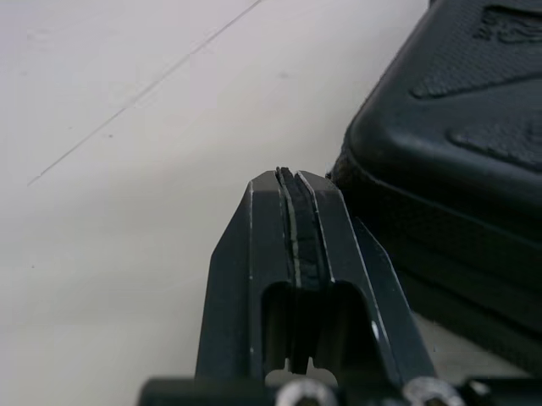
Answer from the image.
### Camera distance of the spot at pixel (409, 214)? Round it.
The depth is 7cm.

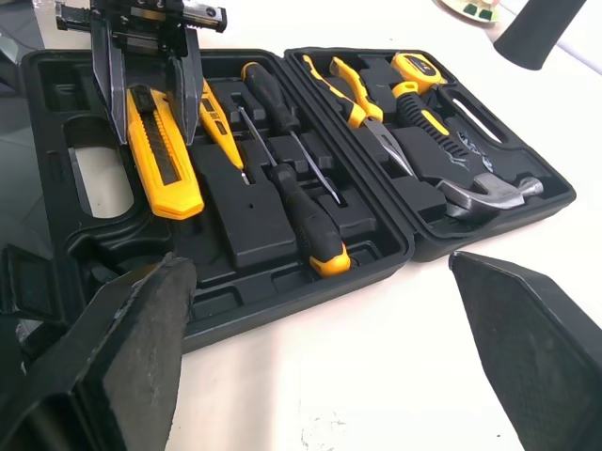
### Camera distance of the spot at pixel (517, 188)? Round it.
The depth is 30cm.

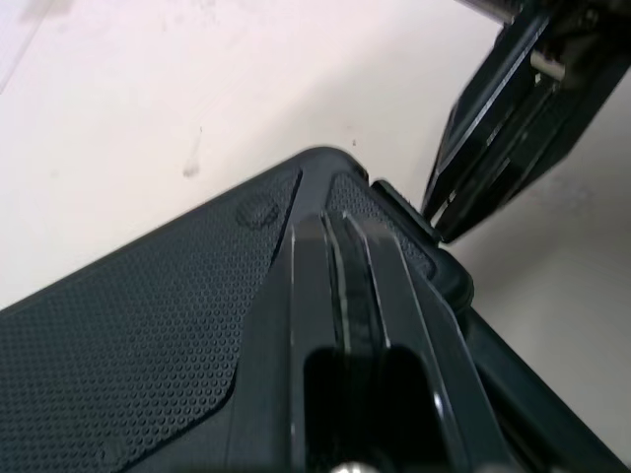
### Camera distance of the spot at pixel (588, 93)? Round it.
The depth is 10cm.

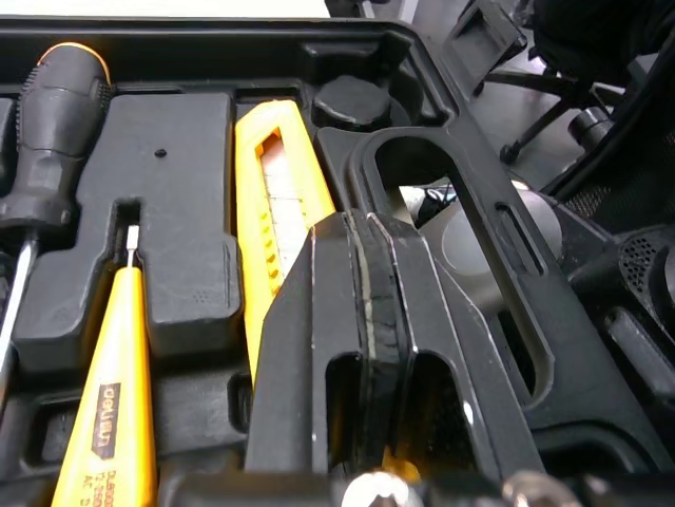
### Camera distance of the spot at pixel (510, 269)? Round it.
The depth is 12cm.

